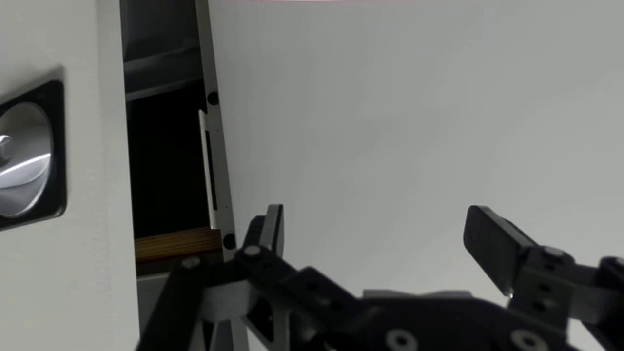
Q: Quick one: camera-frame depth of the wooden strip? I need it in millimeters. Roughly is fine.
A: 346
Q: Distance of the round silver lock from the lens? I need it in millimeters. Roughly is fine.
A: 199
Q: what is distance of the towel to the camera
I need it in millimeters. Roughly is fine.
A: Not in view
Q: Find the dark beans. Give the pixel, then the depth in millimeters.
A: Dark beans not found
